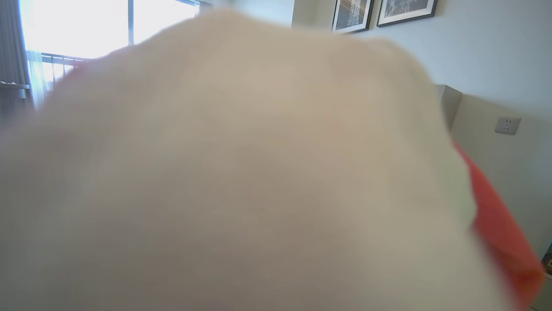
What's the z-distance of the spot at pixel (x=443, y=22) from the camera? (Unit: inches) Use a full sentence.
From the lens, the spot at pixel (x=443, y=22) is about 47.7 inches away.
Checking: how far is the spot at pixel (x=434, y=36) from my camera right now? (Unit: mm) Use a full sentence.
The range from the camera to the spot at pixel (x=434, y=36) is 1257 millimetres.
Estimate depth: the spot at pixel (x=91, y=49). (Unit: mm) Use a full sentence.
The distance from the camera to the spot at pixel (x=91, y=49) is 2627 millimetres.
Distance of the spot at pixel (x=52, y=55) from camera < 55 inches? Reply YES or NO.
NO
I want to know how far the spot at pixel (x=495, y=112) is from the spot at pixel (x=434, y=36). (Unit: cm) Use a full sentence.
A straight line from the spot at pixel (x=495, y=112) to the spot at pixel (x=434, y=36) would be 58.1 centimetres long.
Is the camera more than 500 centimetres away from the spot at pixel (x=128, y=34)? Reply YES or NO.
NO
